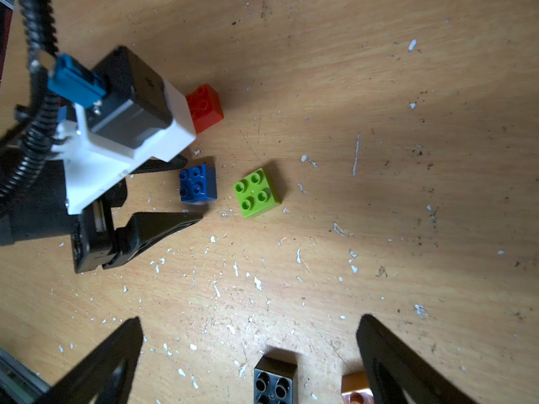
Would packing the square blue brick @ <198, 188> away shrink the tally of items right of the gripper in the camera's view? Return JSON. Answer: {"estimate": "no"}
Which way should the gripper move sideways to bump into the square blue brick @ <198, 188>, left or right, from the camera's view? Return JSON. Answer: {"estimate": "left"}
